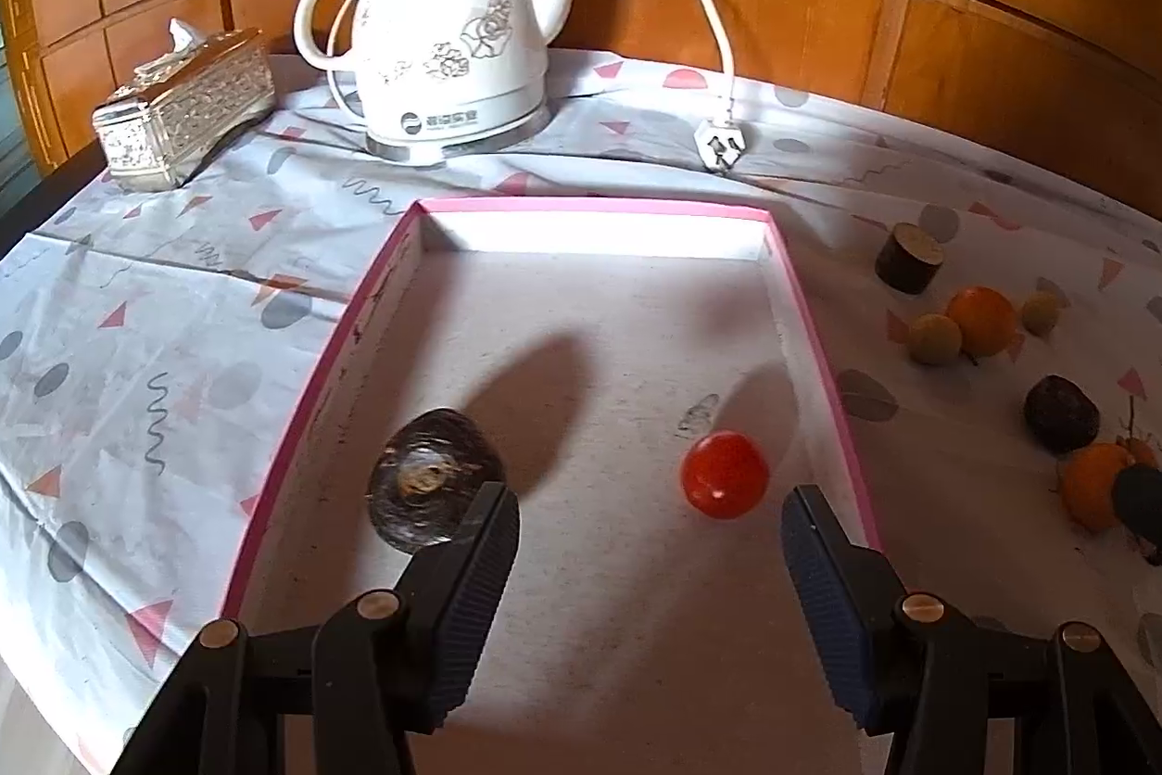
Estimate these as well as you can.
Straight-line distance, the red tomato at 723,474 to the dark round fruit at 432,478? [cm] No need to be exact. Leave out the unit.
9
will need to grip the red tomato at 723,474, how wide is it
[cm] No need to be exact. Leave out the unit.
3
What depth does the camera see the red tomato at 723,474 at? [cm] No need to be exact. Leave out the unit.
17
Which one's nearer, the pink-rimmed tray at 815,370 or the dark round fruit at 432,478?
dark round fruit
